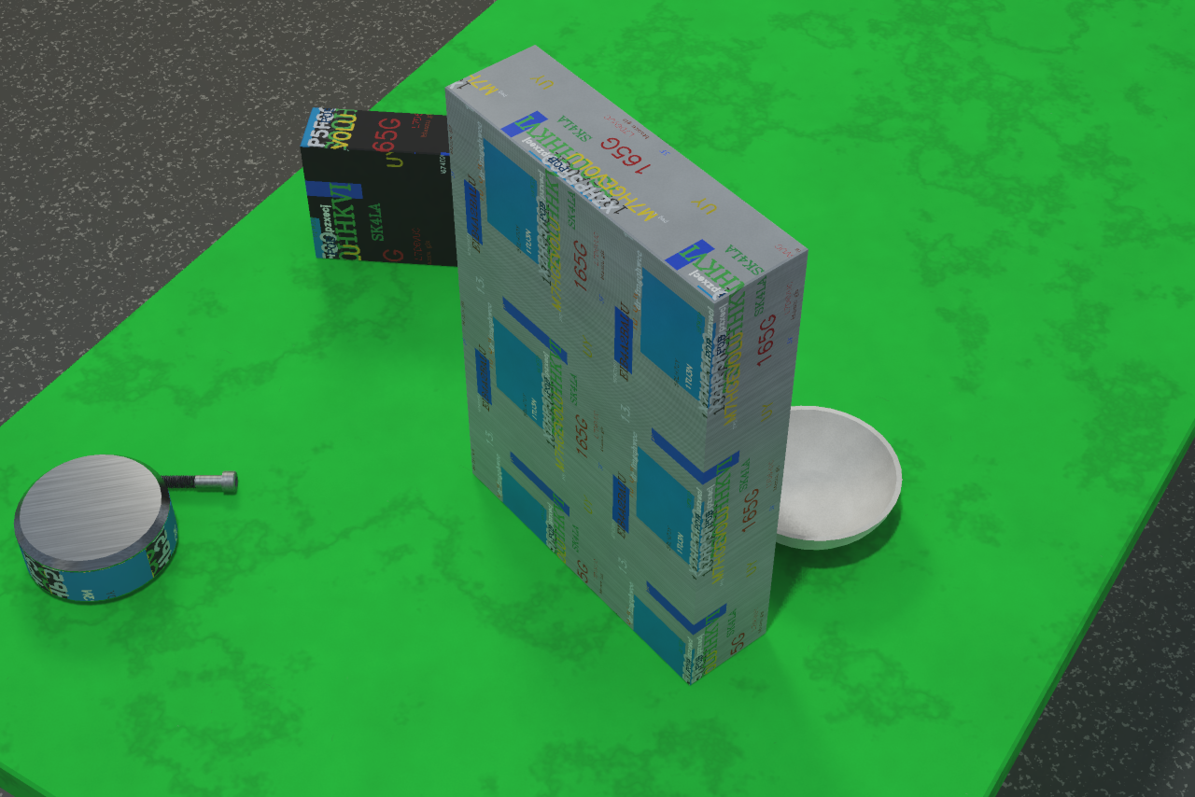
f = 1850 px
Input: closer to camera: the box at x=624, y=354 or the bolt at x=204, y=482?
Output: When the box at x=624, y=354 and the bolt at x=204, y=482 are compared by distance to the camera, the closer is the box.
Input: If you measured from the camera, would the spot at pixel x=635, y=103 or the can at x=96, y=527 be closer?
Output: Of the spot at pixel x=635, y=103 and the can at x=96, y=527, the one in front from the camera's view is the can at x=96, y=527.
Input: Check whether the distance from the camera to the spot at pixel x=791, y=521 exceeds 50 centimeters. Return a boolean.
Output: true
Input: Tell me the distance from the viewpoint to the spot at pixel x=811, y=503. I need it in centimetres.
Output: The spot at pixel x=811, y=503 lies at roughly 106.6 centimeters from the camera.
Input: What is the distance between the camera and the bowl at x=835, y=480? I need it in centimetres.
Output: In camera coordinates, the bowl at x=835, y=480 has a depth of 107.9 centimeters.
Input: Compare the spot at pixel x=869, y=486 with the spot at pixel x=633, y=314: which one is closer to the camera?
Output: Of the spot at pixel x=869, y=486 and the spot at pixel x=633, y=314, the camera is closer to the spot at pixel x=633, y=314.
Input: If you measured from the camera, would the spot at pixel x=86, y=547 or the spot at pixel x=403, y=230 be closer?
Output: The spot at pixel x=86, y=547 and the spot at pixel x=403, y=230 differ in depth, and the closer of them is the spot at pixel x=86, y=547.
